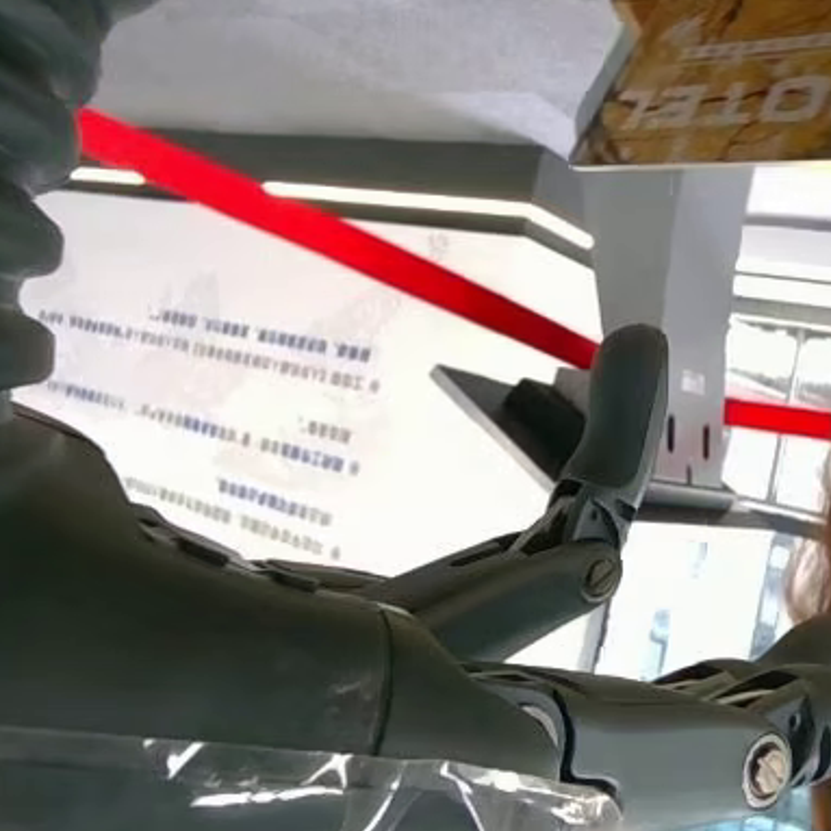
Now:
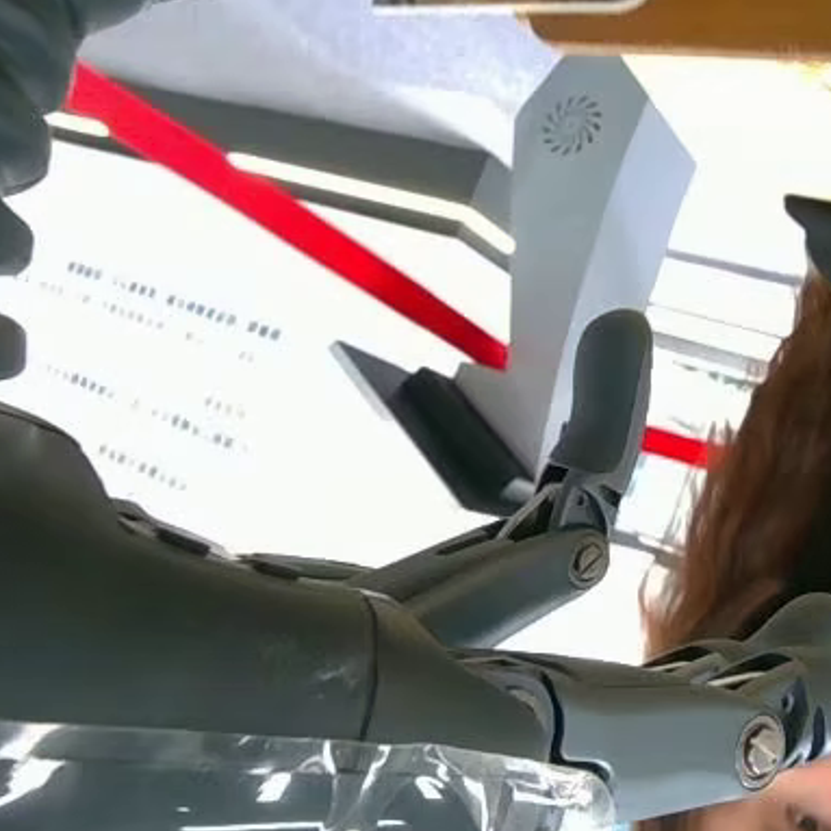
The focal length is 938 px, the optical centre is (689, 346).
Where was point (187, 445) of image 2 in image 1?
[300, 473]
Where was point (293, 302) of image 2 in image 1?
[380, 328]
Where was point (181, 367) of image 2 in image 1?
[282, 399]
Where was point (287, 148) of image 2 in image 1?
[341, 171]
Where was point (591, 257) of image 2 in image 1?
[672, 239]
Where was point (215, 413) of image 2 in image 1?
[320, 439]
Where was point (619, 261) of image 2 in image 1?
[699, 245]
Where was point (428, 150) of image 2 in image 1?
[480, 152]
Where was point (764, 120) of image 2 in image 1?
out of view
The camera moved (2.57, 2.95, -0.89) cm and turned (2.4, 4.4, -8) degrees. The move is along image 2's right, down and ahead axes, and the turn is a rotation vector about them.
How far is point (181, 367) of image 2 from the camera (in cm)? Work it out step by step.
Match in image 1: (282, 399)
Lens distortion: small
With the camera's turn undone = (282, 399) rotated by (-2.4, -4.4, 8) degrees = (186, 376)
Parallax in y = 376 - 367 = 9 px, too small to triangulate
Estimated depth: about 284.2 cm
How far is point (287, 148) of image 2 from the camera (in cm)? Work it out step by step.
Match in image 1: (341, 171)
Lens distortion: small
With the camera's turn undone = (341, 171) rotated by (-2.4, -4.4, 8) degrees = (286, 154)
Parallax in y = 154 - 148 = 6 px, too small to triangulate
Estimated depth: about 290.6 cm
